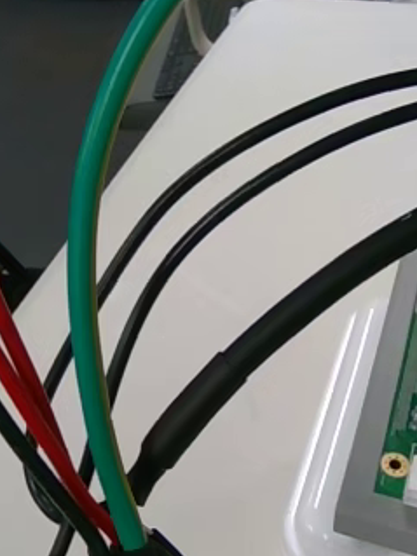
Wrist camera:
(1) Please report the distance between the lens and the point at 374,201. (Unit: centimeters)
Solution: 56.7 cm
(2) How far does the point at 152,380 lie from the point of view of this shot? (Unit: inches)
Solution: 17.5 in
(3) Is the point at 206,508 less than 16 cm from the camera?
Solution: no
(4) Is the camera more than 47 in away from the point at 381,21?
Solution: no
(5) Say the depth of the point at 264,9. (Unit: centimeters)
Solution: 88.1 cm
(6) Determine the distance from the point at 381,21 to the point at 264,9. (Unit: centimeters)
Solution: 14.8 cm
